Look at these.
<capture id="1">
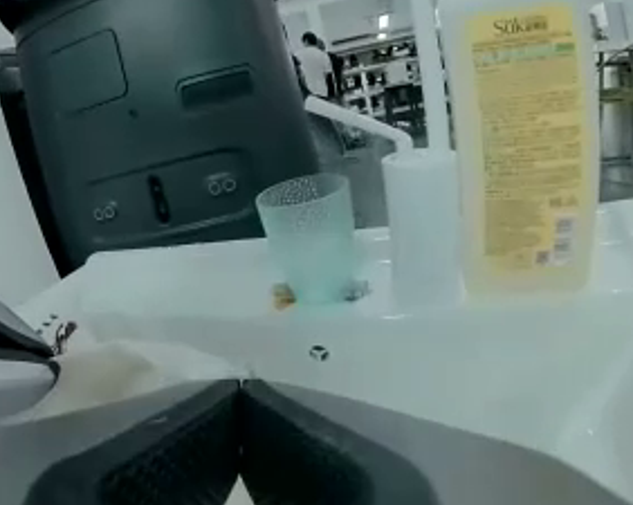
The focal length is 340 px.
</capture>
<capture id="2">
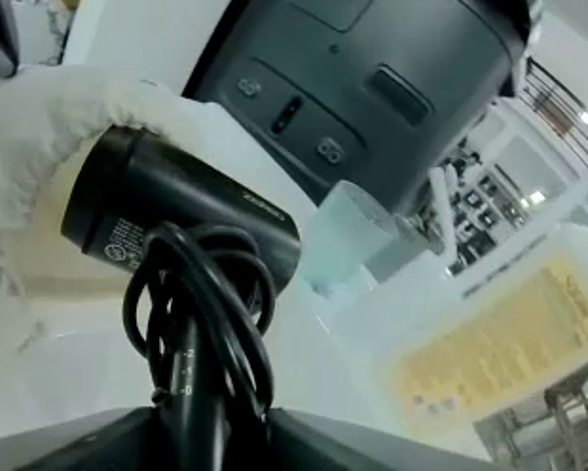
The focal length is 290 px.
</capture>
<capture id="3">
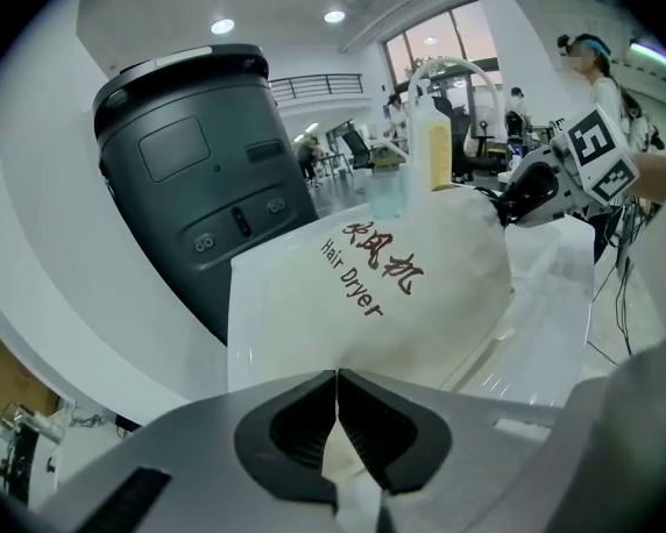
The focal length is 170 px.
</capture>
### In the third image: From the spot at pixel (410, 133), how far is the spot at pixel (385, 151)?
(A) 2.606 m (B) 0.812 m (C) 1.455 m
(A)

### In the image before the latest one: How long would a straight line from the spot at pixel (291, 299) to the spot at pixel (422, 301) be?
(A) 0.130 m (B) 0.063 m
(A)

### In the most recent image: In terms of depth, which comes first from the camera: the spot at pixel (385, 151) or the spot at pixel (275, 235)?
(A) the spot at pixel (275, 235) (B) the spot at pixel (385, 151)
(A)

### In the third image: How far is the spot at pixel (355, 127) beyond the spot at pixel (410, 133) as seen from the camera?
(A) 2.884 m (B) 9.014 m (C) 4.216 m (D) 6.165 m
(C)

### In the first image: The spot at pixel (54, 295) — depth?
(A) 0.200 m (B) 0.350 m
(B)

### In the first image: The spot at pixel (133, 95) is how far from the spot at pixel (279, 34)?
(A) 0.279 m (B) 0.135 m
(A)

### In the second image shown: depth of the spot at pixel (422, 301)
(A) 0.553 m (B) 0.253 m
(B)

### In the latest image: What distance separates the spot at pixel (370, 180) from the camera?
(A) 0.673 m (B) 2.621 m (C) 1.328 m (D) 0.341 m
(D)

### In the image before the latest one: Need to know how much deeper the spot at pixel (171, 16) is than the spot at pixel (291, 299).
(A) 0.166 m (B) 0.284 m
(A)

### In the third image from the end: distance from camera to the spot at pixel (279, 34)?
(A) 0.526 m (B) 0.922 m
(A)

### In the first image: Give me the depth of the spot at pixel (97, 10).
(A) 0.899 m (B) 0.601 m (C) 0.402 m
(C)

